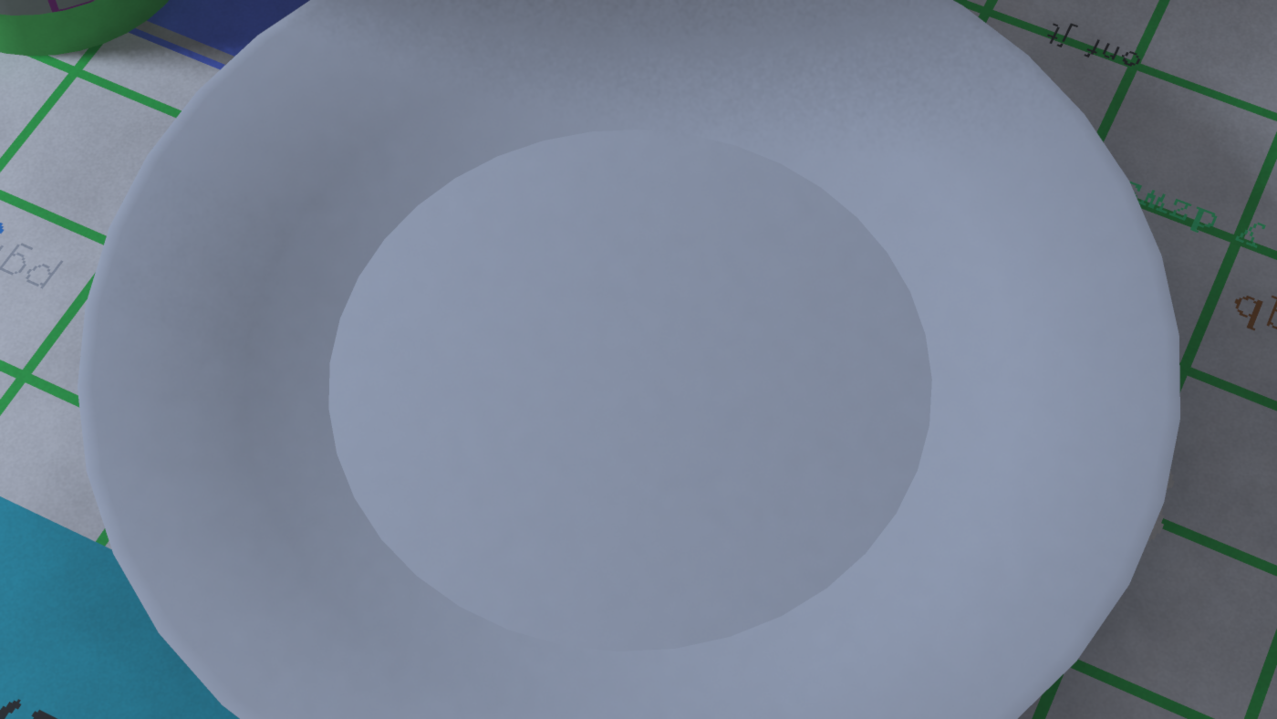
distance the plate near x=629, y=366 to the spot at pixel x=910, y=638 - 0.087m
lens-to-plate near x=629, y=366 distance - 0.448m
the spot at pixel x=277, y=171 to the spot at pixel x=71, y=600 straight line - 0.105m
measured distance the spot at pixel x=572, y=11 to the spot at pixel x=828, y=391 - 0.112m
the spot at pixel x=57, y=659 z-depth - 0.417m
